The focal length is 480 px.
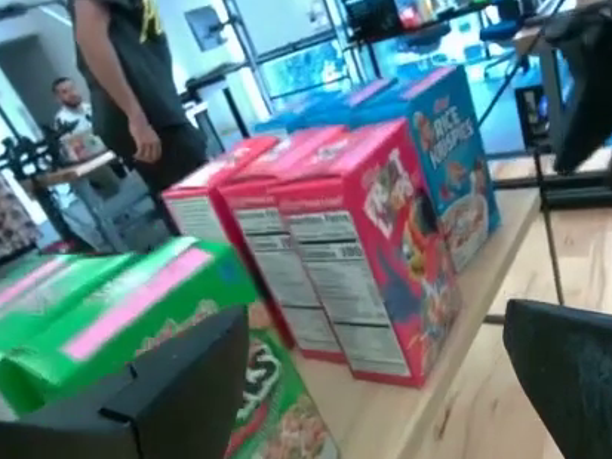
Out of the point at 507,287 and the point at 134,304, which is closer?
the point at 134,304

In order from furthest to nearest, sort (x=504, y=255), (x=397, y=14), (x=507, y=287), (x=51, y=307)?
(x=397, y=14) → (x=507, y=287) → (x=504, y=255) → (x=51, y=307)

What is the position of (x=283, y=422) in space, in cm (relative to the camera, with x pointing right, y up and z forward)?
(-0.9, -8.2, 20.1)

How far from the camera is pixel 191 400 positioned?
2.91 inches

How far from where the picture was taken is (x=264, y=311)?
0.638 ft

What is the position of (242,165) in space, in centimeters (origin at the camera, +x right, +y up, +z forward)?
(-3.7, 3.8, 28.7)

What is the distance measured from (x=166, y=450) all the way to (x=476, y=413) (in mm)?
397

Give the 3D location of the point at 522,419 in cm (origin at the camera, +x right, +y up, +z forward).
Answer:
(17.8, -15.6, 37.9)

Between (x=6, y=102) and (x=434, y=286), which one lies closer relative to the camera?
(x=434, y=286)

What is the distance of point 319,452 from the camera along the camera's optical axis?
217mm

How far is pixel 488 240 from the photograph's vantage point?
1.157 feet

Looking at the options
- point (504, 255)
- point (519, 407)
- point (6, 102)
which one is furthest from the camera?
point (6, 102)

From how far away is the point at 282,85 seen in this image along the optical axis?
4220 mm

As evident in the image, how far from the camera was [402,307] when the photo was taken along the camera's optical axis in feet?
0.779

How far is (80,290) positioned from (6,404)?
0.048 metres

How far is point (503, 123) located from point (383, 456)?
288.9 centimetres

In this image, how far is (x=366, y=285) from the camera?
0.229 m

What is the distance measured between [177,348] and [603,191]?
2.244 ft

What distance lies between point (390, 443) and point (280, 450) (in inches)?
2.26

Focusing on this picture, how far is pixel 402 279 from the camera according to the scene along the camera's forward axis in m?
0.239

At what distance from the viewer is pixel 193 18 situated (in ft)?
13.486

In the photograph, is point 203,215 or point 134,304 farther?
point 203,215

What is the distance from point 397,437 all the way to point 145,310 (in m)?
0.138
